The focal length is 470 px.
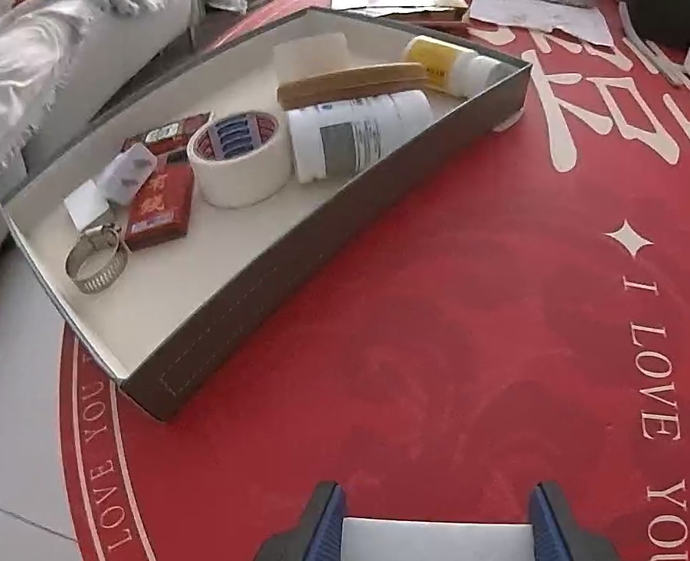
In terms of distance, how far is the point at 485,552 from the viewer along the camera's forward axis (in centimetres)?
9.5

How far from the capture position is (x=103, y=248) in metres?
0.24

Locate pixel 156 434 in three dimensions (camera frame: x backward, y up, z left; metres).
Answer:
(-0.174, -0.058, 0.079)

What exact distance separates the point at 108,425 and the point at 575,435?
0.630 feet

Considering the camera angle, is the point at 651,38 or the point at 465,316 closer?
the point at 465,316

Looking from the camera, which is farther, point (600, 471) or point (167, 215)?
point (167, 215)

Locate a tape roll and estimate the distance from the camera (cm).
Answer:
(240, 159), 22.1 cm

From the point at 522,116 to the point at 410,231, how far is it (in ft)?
0.45

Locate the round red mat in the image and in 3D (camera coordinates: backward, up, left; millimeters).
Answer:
[524,328], at (-184, -19, -74)

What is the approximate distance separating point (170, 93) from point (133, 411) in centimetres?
23.9

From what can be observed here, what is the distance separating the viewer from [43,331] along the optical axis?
80.3cm

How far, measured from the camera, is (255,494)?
0.507ft

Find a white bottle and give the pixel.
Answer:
(356, 129)

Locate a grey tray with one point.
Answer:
(325,237)

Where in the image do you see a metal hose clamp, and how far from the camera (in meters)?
(97, 259), 0.237 meters

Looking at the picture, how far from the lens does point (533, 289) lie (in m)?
0.20

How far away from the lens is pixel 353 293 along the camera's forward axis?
0.20 meters

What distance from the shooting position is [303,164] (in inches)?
8.92

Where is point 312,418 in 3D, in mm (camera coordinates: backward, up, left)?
(-170, -51, 13)

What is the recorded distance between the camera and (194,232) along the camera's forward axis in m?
0.24

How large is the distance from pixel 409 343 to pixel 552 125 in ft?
0.64

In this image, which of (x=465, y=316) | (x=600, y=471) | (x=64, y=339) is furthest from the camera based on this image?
(x=64, y=339)
